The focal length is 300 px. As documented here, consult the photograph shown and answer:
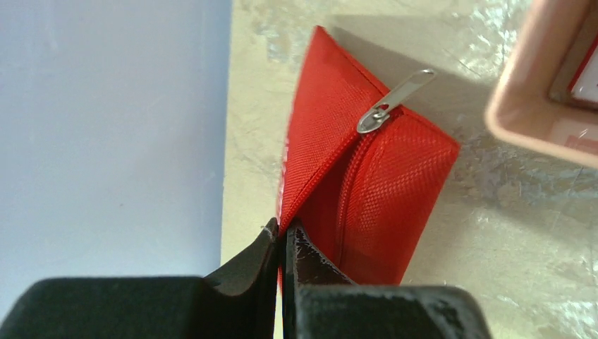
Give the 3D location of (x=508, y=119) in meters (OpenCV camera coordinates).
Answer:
(0.046, -0.012, 0.068)

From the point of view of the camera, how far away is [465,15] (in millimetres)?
137

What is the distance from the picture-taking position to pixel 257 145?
0.878ft

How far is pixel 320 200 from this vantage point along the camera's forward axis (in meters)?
0.127

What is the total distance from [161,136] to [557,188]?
297 mm

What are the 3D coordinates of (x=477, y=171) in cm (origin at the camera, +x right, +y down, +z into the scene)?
(8.6, -0.1, 14.9)

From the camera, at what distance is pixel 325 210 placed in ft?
0.416

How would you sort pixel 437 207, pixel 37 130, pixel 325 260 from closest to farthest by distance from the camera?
pixel 325 260
pixel 437 207
pixel 37 130

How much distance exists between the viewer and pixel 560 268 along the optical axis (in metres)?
0.135

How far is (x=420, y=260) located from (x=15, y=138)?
0.287m

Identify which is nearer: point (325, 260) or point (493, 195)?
point (325, 260)

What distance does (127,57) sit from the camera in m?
0.239

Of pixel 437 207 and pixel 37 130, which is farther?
pixel 37 130

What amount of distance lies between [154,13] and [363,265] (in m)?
0.246

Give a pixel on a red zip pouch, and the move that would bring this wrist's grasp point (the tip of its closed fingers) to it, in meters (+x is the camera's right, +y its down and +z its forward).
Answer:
(395,176), offset (0.044, -0.023, -0.028)

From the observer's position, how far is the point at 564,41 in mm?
110

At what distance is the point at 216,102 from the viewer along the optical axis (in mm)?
304

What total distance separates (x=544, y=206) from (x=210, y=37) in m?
0.277
